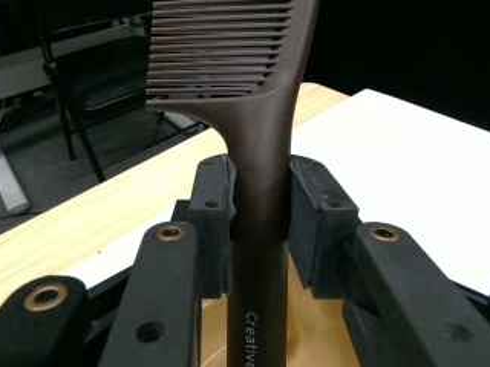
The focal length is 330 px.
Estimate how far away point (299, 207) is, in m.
0.093
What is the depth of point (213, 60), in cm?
10.0
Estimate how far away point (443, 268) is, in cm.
24.7
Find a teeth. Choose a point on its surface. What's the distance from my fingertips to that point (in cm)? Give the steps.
Where the fingertips would meet: pixel (265, 189), depth ≈ 11.2 cm
Teeth: pixel (216, 42), depth ≈ 9.9 cm
Ahead = object depth - fingertip depth = 9.9 - 11.2 = -1.3 cm
Right of the fingertips ≈ -1.6 cm
Down from the fingertips ≈ -4.4 cm
Straight-line distance = sqrt(ahead^2 + right^2 + down^2) = sqrt((-1.3)^2 + (-1.6)^2 + (-4.4)^2) = 4.9 cm
